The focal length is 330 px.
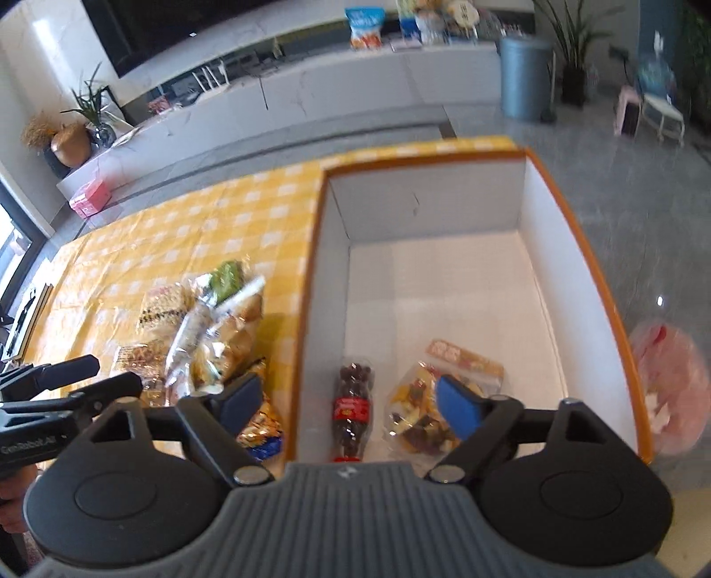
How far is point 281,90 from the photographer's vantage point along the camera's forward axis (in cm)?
136.6

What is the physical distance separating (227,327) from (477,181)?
0.921 ft

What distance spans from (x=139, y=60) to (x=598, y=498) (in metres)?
2.220

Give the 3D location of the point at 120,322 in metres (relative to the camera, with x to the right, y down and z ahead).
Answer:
(-0.352, 0.035, 0.423)

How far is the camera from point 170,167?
168.9 centimetres

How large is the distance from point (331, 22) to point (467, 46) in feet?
2.258

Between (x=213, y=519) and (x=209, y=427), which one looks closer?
(x=213, y=519)

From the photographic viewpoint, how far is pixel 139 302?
1.431 ft

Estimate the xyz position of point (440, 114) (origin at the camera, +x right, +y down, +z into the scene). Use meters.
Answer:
(0.409, -0.846, 1.325)

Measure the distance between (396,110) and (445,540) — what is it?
167.8cm

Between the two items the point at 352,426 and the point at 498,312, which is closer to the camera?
the point at 352,426

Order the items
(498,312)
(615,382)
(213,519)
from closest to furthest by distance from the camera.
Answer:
(213,519)
(615,382)
(498,312)

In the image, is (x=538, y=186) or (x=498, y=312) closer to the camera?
(x=538, y=186)

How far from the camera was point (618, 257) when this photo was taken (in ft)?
2.373

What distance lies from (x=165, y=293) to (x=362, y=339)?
27.6 cm

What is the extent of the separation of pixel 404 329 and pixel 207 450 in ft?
0.872

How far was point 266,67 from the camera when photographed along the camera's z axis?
1.426 m

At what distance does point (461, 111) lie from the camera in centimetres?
130.8

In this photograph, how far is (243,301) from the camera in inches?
12.28

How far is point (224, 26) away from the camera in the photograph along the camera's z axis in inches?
47.94

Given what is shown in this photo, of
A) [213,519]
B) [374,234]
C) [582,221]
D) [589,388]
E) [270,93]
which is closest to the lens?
[213,519]

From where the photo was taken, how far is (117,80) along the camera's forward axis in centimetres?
138.2

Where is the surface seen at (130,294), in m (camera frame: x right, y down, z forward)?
(-0.354, -0.008, 0.455)
